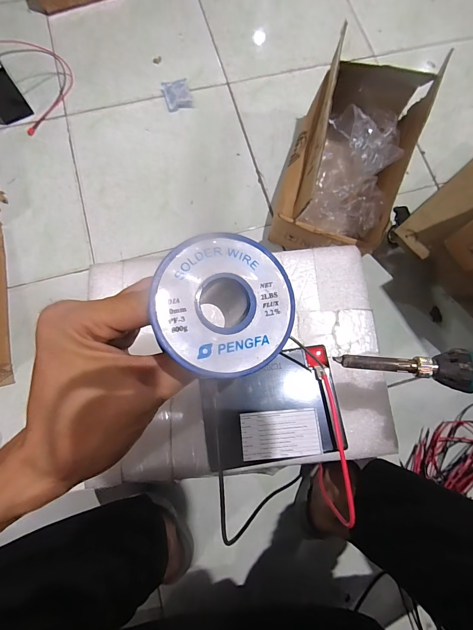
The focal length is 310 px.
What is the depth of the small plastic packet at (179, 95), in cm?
76.1
